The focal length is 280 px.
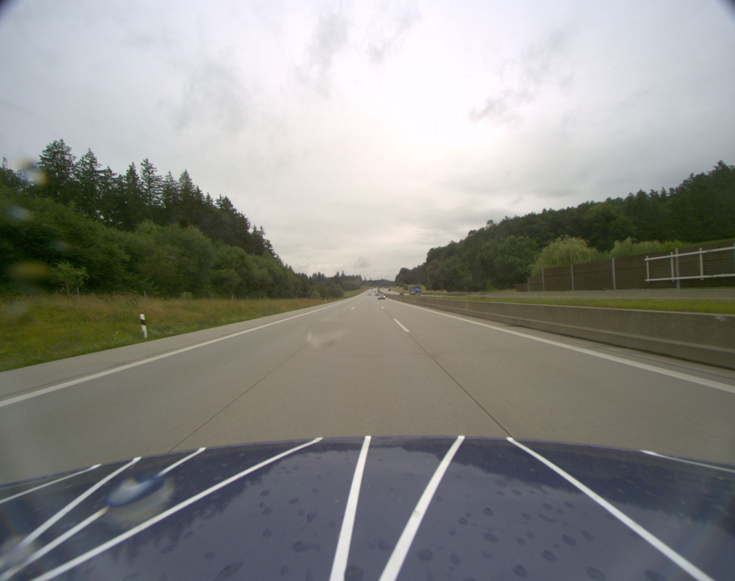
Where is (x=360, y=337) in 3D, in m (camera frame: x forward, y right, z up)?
(10.84, -0.27, -1.86)

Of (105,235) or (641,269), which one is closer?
(641,269)

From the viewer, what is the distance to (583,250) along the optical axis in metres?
49.5

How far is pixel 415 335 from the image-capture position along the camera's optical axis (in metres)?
10.7

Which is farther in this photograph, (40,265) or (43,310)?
(40,265)

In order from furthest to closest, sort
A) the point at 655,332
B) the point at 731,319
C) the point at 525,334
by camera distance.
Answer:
1. the point at 525,334
2. the point at 655,332
3. the point at 731,319

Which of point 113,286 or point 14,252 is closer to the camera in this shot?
point 14,252

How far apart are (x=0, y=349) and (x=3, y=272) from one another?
2455cm

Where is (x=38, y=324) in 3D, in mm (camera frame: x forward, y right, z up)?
(12585, -14985, -1566)

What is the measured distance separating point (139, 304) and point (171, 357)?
1615cm

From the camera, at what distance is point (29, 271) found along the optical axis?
77.0 feet

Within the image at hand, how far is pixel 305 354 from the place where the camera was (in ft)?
25.9

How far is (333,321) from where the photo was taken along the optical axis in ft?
58.5

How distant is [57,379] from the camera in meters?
6.32

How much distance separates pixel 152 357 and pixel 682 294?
3410 centimetres

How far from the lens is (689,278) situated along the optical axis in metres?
22.6

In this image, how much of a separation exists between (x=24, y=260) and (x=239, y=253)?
35966 millimetres

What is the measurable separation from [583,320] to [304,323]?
13862 mm

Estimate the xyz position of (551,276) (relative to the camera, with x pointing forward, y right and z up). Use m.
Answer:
(39.89, 26.62, 1.96)

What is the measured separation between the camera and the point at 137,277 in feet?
110

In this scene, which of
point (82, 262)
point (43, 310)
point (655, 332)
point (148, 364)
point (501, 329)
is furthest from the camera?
point (82, 262)

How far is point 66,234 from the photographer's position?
2532cm

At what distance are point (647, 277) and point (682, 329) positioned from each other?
28.5 meters
